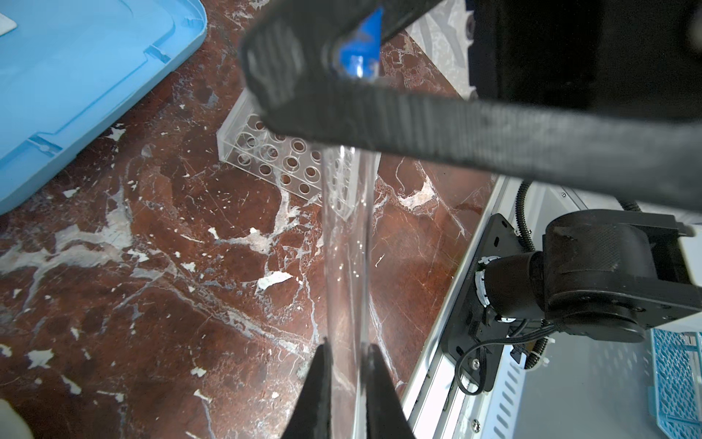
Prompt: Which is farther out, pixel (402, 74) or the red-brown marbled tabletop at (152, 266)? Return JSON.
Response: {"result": "pixel (402, 74)"}

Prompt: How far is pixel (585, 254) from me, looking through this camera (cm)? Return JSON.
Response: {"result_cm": 18.5}

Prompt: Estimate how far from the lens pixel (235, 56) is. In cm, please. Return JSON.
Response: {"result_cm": 25.1}

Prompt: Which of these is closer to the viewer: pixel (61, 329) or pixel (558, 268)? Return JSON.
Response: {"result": "pixel (61, 329)"}

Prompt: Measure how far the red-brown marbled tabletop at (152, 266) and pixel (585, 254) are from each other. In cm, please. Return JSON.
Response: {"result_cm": 31.8}

